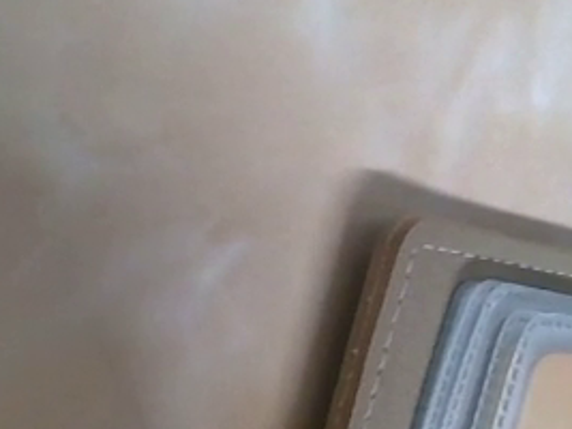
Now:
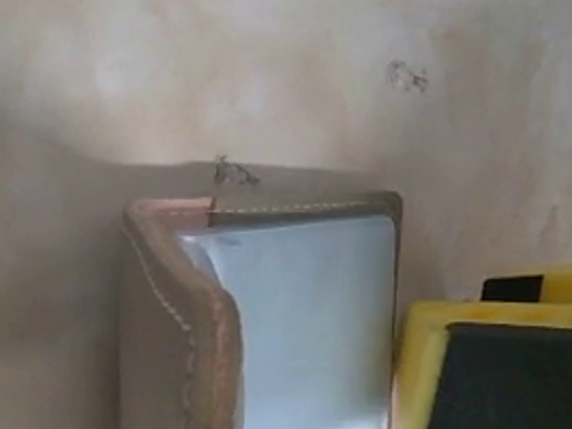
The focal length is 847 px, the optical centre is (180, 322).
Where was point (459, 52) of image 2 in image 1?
out of view
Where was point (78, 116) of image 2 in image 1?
[503, 136]
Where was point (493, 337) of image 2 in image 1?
moved
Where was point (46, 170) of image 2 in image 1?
[457, 202]
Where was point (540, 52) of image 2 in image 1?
out of view
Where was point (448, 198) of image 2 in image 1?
out of view
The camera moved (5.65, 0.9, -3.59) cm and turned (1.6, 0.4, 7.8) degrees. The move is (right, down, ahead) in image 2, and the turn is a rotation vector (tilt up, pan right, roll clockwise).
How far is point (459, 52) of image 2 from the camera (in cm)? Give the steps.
Match in image 1: out of view, so can't triangulate
Estimated depth ≈ 20.2 cm
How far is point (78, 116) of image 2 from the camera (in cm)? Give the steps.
Match in image 1: (503, 136)
Lens distortion: small
With the camera's turn undone = (503, 136) rotated by (-1.6, -0.4, -7.8) degrees = (468, 120)
Disparity in x = 468 − 78 = 390 px
Pixels from centre = 468 − 180 = 288 px
Depth = (focal length × move right − pixels from centre × move ahead) / disparity = (847 × 5.65 − 288 × (-3.59)) / 390 = (4785.55 − (-1033.92)) / 390 = 5819.47 / 390 = 14.9 cm
